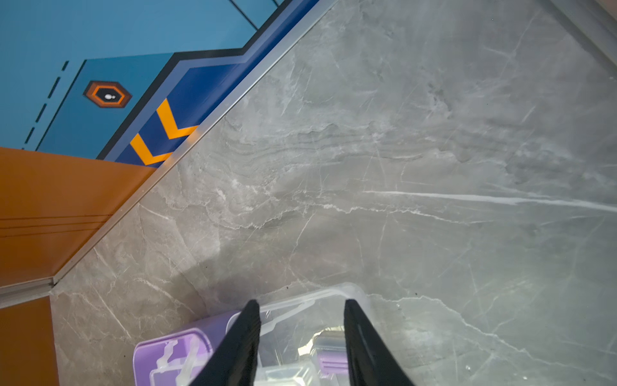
Q1. Can you see whether the surface at (364, 39) or the surface at (221, 301) is farther from the camera?
A1. the surface at (221, 301)

Q2. Measure the straight-line distance from the surface at (242, 66) to the surface at (396, 47).
A2. 21.6 centimeters

Q3. What's the front-to-back distance from the surface at (396, 183) to the surface at (254, 71), relative to the camera?
A3. 9.7 centimeters

Q4. From this vantage point, how far off is the surface at (396, 47)?
A4. 22.5 centimeters

Q5. Say the depth of the surface at (359, 257).
A5. 23.1 centimeters

Q6. What's the distance to the surface at (242, 66) from the camera position?
A6. 32.6 centimeters

Q7. How far is the surface at (364, 39) away from the surface at (254, 71)?
A7. 15.6 centimeters

Q8. Estimate, in the real 3D scene, the distance from the surface at (396, 183) to the surface at (221, 301).
A8. 28.5 centimeters

